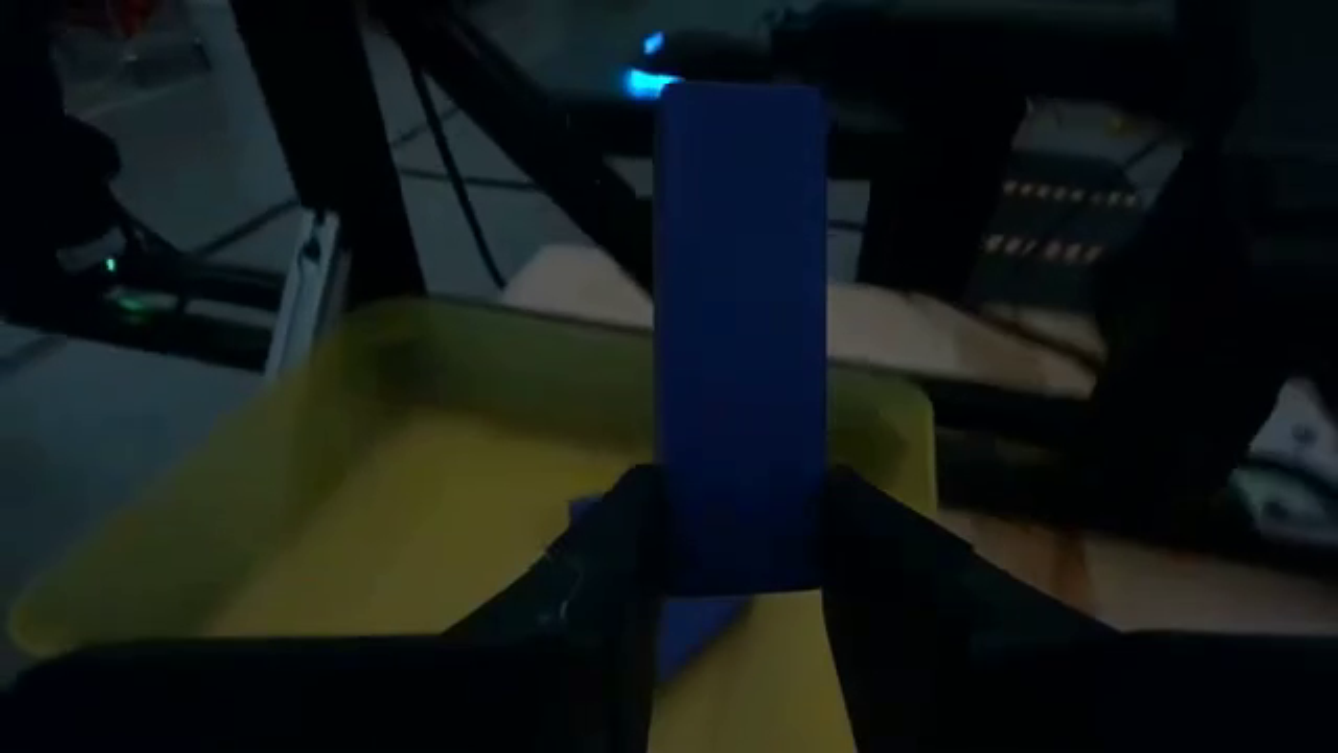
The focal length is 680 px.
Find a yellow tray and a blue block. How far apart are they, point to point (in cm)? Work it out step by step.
Yellow tray: pixel (360, 509), depth ≈ 29.5 cm
Blue block: pixel (741, 137), depth ≈ 9.5 cm
Gap in the image plane ≈ 17.2 cm
Depth gap = 29.5 − 9.5 = 20.0 cm
Distance = √(gap in the image plane² + depth gap²) = √(17.2² + 20.0²) = 26.4 cm
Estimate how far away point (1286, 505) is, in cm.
26.1
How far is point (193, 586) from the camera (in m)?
0.242
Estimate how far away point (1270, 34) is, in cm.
21.9
